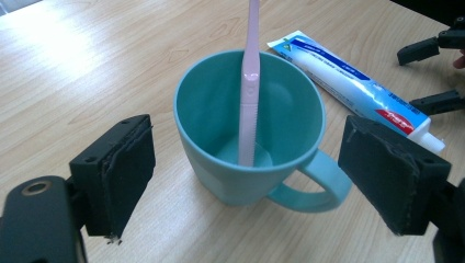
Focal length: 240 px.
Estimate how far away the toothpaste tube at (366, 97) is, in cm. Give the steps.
Real size ~ 20.8 cm
Edges: (280, 40), (442, 148)
Size in pixels = sqrt((442 - 280)**2 + (148 - 40)**2) = 195 px
Depth = focal length * real size / size in pixels = 240 * 20.8 / 195 = 25.6 cm
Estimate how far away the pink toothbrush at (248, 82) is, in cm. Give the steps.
Real size ~ 1.2 cm
Edges: (241, 82), (258, 83)
Size in pixels = sqrt((258 - 241)**2 + (83 - 82)**2) = 17 px
Depth = focal length * real size / size in pixels = 240 * 1.2 / 17 = 16.9 cm
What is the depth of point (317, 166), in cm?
13.0
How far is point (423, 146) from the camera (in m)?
0.227
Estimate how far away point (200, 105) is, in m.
0.181
